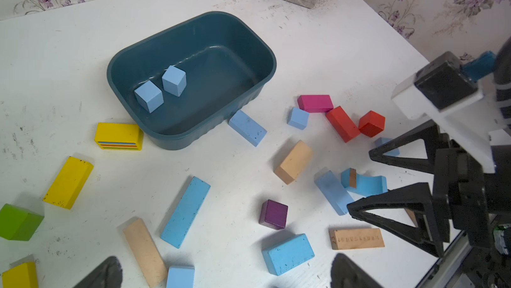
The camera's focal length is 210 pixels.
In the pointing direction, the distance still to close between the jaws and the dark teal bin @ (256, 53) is 0.35 metres.
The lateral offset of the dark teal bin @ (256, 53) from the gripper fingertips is 0.05 metres to the right.
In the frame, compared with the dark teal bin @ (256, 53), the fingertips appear lower.
